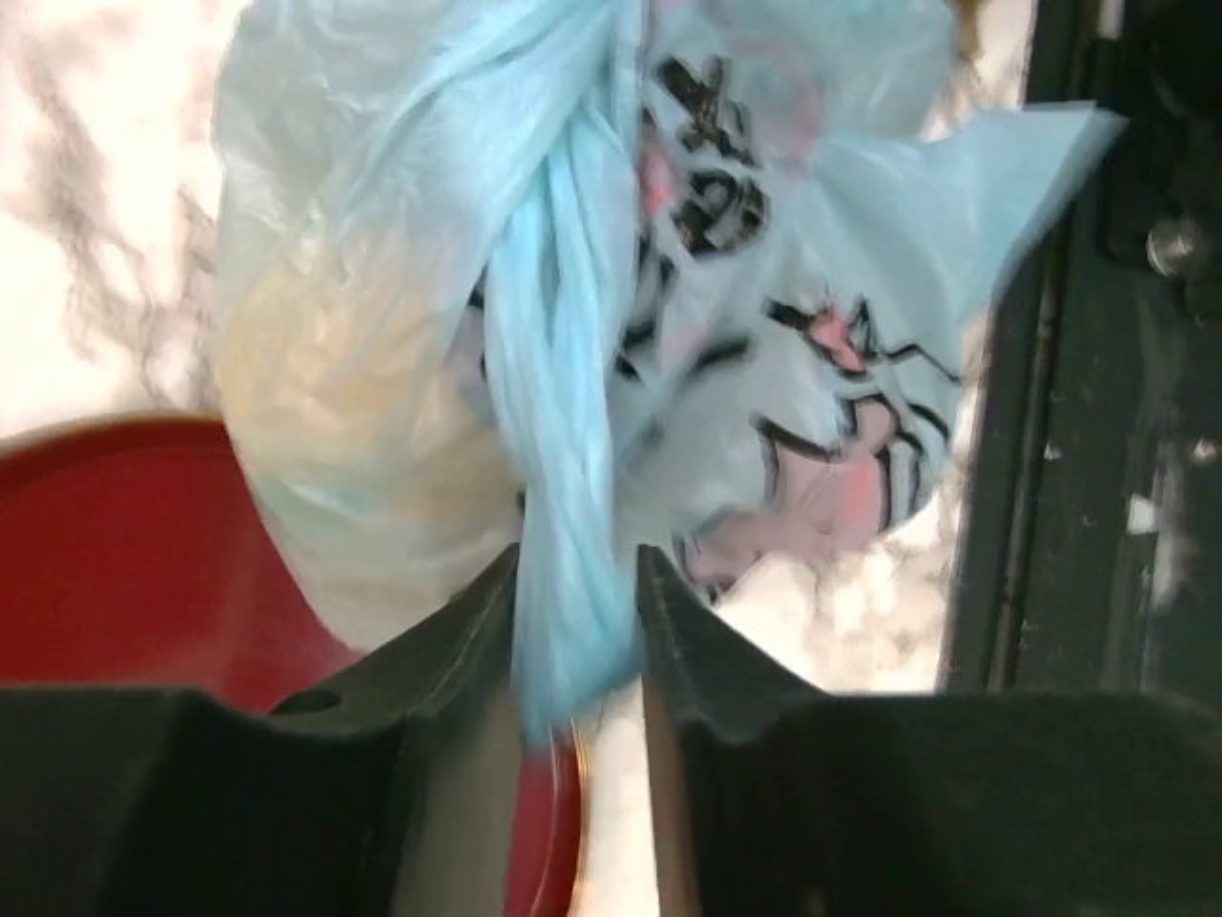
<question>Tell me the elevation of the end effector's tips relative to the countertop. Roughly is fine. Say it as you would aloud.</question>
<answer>Seventeen centimetres</answer>
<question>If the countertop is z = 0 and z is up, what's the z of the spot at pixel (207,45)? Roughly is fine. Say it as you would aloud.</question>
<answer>Zero centimetres</answer>
